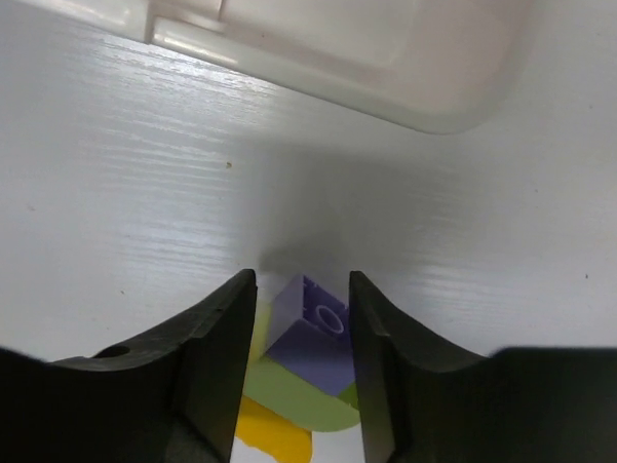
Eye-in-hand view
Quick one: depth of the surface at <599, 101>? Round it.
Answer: It's 13 centimetres away.
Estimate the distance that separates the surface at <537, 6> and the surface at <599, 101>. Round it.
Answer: ~4 centimetres
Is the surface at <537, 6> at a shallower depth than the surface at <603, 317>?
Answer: Yes.
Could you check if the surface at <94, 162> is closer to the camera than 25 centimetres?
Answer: Yes.
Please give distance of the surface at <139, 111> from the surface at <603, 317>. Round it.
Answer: Estimated: 20 centimetres.
